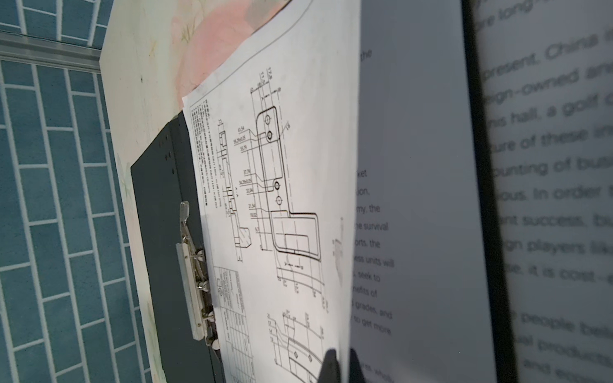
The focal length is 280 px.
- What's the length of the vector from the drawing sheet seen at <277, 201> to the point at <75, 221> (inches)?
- ~22.8 inches
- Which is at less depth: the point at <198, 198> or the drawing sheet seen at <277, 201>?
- the drawing sheet seen at <277, 201>
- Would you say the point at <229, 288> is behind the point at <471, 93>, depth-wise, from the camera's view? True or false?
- true
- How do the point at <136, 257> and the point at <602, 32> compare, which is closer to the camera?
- the point at <602, 32>
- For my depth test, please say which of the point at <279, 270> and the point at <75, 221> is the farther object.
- the point at <75, 221>
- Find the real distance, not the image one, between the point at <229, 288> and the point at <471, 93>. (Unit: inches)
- ~7.7 inches
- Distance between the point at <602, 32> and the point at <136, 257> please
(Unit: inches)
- ~23.5 inches
